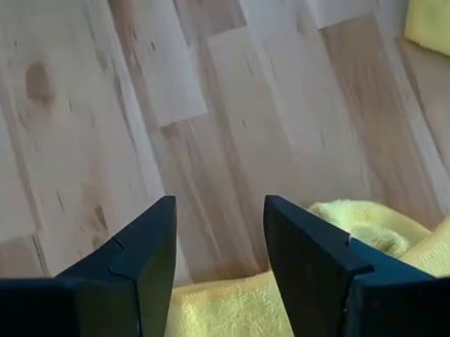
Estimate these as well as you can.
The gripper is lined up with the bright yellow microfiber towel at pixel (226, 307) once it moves eight millimetres to the right and ninety-seven millimetres down.
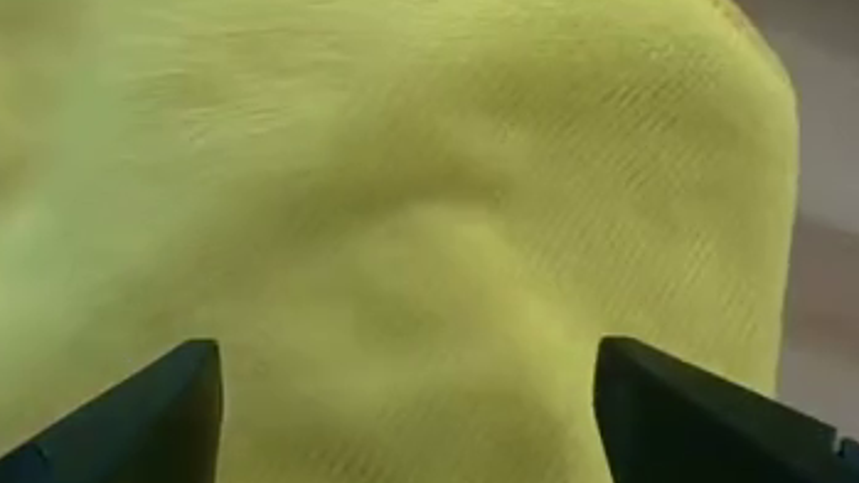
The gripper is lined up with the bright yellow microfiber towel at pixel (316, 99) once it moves fifteen millimetres to the left and thirty-four millimetres up.
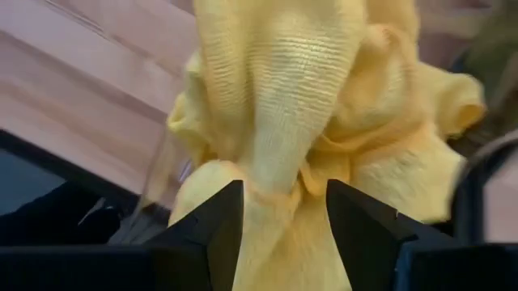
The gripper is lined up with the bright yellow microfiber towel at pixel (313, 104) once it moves ten millimetres to the right and thirty-three millimetres up.
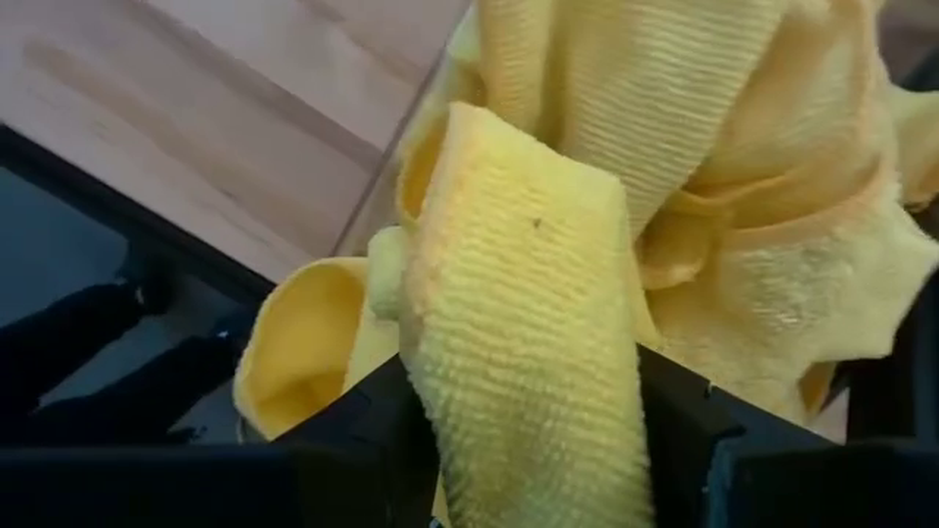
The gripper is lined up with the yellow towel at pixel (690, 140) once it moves forty-two millimetres to the right and forty-three millimetres up.
